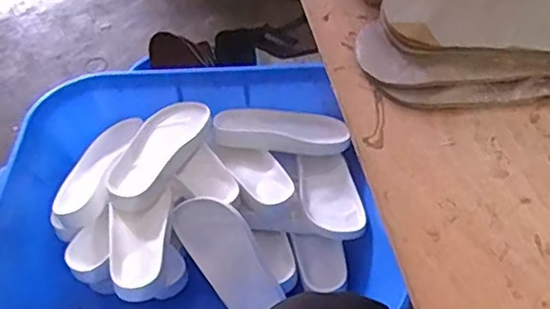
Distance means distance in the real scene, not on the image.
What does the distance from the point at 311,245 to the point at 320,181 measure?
0.368 feet

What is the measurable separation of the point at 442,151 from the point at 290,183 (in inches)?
21.50

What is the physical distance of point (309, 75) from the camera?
1.055 meters

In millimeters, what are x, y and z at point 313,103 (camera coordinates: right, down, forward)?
(67, -88, 1051)

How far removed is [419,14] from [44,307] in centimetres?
72.7

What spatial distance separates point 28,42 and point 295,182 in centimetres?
97.6

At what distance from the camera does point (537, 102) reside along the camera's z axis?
18.62 inches

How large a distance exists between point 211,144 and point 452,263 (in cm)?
69.9

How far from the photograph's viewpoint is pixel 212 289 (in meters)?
0.971

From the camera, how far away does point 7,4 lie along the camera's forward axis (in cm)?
178.6

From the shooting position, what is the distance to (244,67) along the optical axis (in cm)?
107.1

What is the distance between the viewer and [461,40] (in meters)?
0.488

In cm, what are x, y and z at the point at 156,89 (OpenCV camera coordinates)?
(-20.8, -11.4, 108.7)

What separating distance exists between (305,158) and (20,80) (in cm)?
93.9

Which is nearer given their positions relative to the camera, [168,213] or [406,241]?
[406,241]

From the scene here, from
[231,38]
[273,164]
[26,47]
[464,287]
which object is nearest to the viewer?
[464,287]

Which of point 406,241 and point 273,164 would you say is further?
point 273,164

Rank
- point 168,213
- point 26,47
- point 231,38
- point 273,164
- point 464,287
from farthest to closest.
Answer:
point 26,47, point 231,38, point 273,164, point 168,213, point 464,287

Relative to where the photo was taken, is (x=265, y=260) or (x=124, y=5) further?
(x=124, y=5)

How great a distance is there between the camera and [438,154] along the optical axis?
45.1cm

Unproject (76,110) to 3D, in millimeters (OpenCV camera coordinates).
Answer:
(-341, -75, 1063)

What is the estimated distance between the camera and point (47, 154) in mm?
1017

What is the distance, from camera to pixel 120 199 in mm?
934
